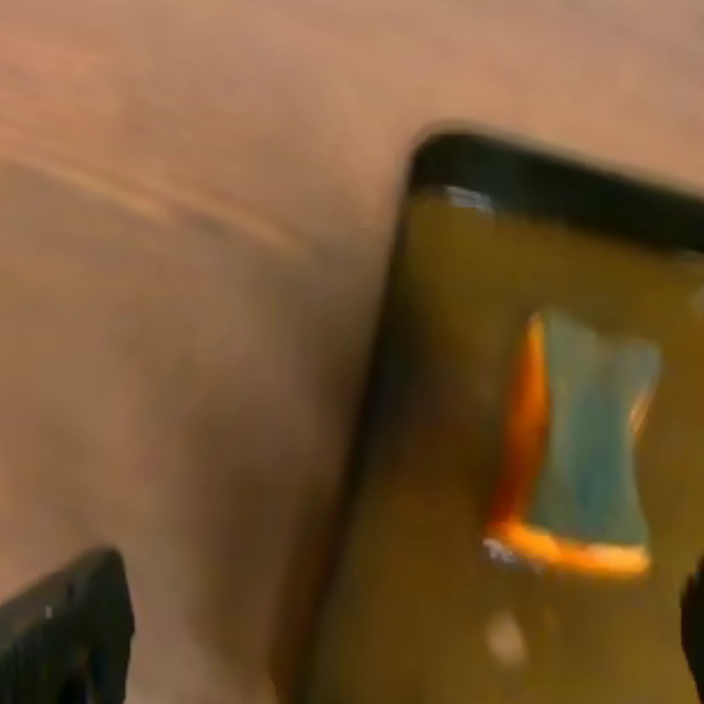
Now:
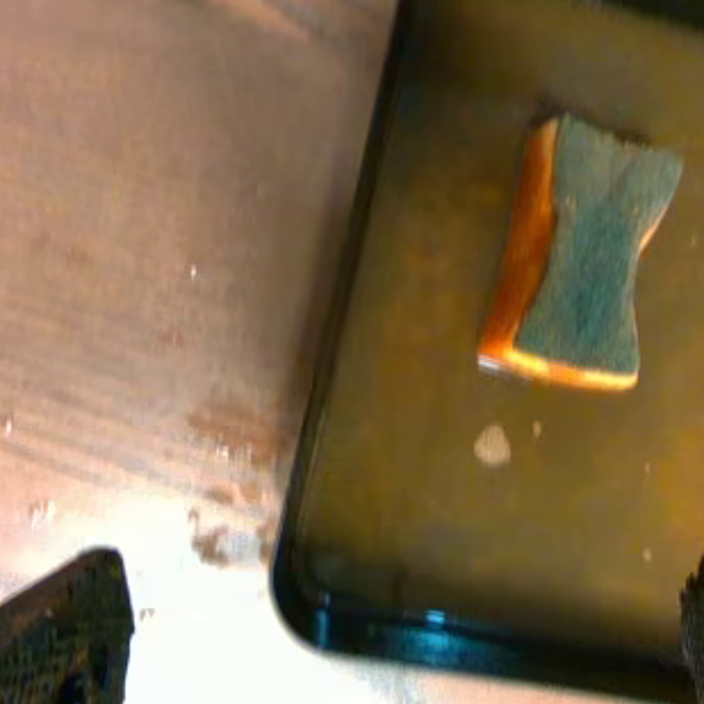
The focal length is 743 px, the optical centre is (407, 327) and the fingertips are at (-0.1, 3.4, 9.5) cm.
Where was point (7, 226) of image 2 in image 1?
[17, 420]
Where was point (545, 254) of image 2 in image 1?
[544, 435]
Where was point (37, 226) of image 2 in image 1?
[47, 422]
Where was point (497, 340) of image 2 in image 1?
[505, 518]
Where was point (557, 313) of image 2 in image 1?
[561, 491]
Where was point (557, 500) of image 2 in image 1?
[579, 701]
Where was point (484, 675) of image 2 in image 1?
out of view
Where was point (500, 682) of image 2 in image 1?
out of view
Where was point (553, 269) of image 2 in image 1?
[553, 449]
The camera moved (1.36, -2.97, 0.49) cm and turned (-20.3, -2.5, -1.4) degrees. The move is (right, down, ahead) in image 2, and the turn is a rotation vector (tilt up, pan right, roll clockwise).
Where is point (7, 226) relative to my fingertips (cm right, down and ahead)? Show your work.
In image 1: (17, 420)
Lens distortion: small
Without the rotation = (17, 420) rotated by (20.3, 2.5, 1.4) degrees = (51, 145)
Shift in y = 145 - 226 = -81 px
Pixels from centre = 145 - 327 = -182 px
Depth = (focal length · move down - pixels from centre · move ahead) / shift = (743 · (-2.97) - (-182) · 0.49) / (-81) = (-2206.71 - (-89.18)) / (-81) = -2117.53 / (-81) = 26.1 cm
Right of the camera = (x - centre x) · depth / focal length = (7 - 407) · 26.1 / 743 = -14.1 cm
Down from the camera = (y - centre y) · depth / focal length = (226 - 327) · 26.1 / 743 = -3.5 cm
Offset = (right, down, depth) - fingertips = (-14.1, -3.5, 26.1) - (-0.1, 3.4, 9.5) = (-14.0, -6.9, 16.6) cm
Is that point where the fingertips would close? no
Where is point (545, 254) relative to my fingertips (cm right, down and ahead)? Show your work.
In image 1: (544, 435)
Lens distortion: small
Without the rotation = (544, 435) rotated by (20.3, 2.5, 1.4) degrees = (580, 172)
Shift in y = 172 - 254 = -82 px
Pixels from centre = 172 - 327 = -155 px
Depth = (focal length · move down - pixels from centre · move ahead) / shift = (743 · (-2.97) - (-155) · 0.49) / (-82) = (-2206.71 - (-75.95)) / (-82) = -2130.76 / (-82) = 26.0 cm
Right of the camera = (x - centre x) · depth / focal length = (545 - 407) · 26.0 / 743 = 4.8 cm
Down from the camera = (y - centre y) · depth / focal length = (254 - 327) · 26.0 / 743 = -2.6 cm
Offset = (right, down, depth) - fingertips = (4.8, -2.6, 26.0) - (-0.1, 3.4, 9.5) = (4.9, -6.0, 16.5) cm
Is that point where the fingertips would close? no
